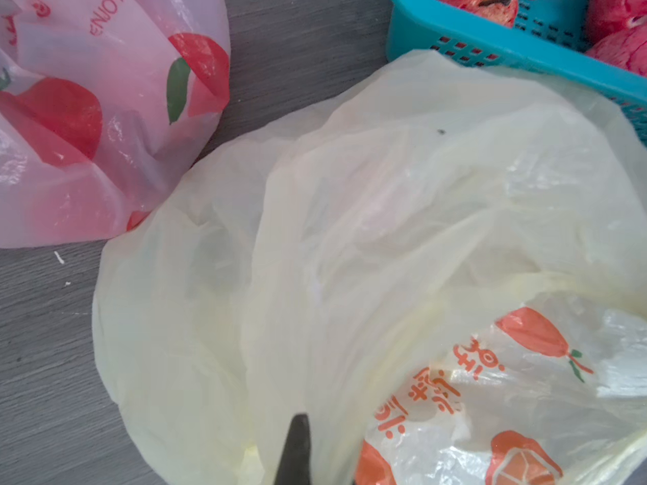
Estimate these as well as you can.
How far from the camera would you say the surface at x=51, y=389 is? No need to be exact. Don't use digits.
=> Twenty-two centimetres.
What's the distance to the surface at x=265, y=85 from the camera position? No need to be exact. Don't use digits.
=> Twenty-six centimetres.
I'm trying to tell which is farther from the camera, the surface at x=568, y=37 or the surface at x=162, y=53.
=> The surface at x=568, y=37.
how far between the surface at x=51, y=389 and the surface at x=328, y=0
No need to be exact. Don't use digits.
=> Thirty-four centimetres.
depth from camera for the surface at x=328, y=0
No need to be exact. Don't use digits.
=> Twenty-seven centimetres.
Check: the surface at x=160, y=28 nearer than 34 centimetres to camera? Reply YES or NO.
=> YES.
If I'm looking through this camera, how far away is the surface at x=14, y=174? No need to be exact. Don't use digits.
=> Fourteen centimetres.
